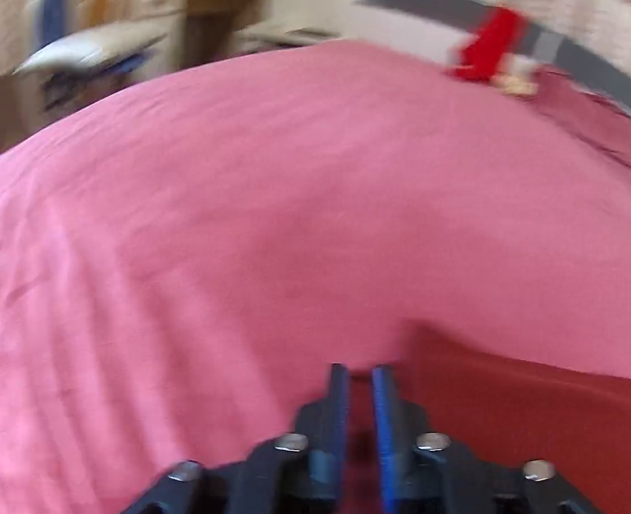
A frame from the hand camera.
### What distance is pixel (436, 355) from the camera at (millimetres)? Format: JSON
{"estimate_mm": 210}

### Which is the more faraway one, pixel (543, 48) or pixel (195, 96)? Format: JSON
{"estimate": "pixel (543, 48)"}

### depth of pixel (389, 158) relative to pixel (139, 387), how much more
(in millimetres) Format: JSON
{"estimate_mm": 247}

